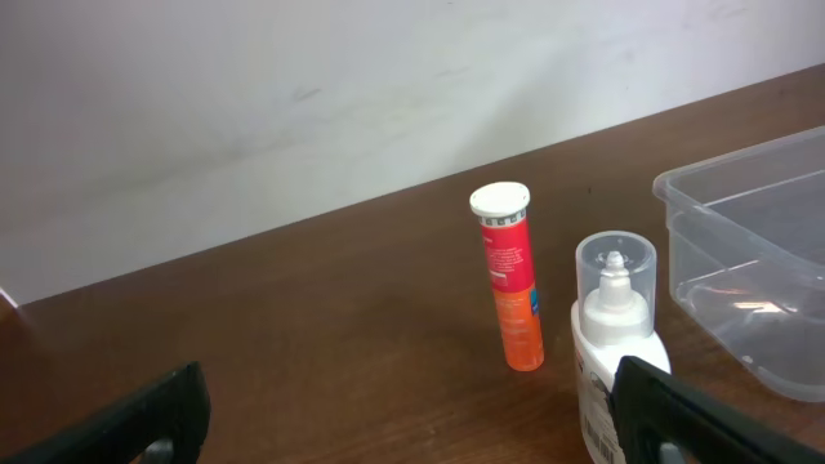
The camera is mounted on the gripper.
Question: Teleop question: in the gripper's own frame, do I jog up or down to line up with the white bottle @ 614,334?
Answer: Move down.

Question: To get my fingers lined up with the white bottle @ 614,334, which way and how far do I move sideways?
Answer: 3.4 inches right, roughly.

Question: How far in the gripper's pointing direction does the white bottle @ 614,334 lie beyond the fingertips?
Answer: About 2.8 inches, forward only.

